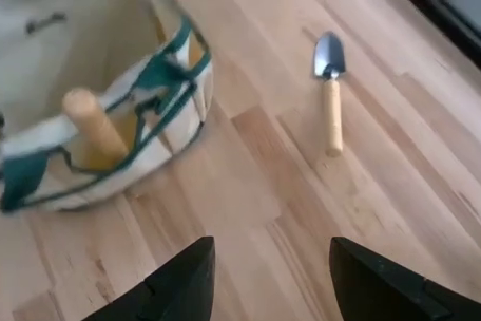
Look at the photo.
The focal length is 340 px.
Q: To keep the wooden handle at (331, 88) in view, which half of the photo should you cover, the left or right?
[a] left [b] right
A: [a] left
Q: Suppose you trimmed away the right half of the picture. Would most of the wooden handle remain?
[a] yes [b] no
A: [b] no
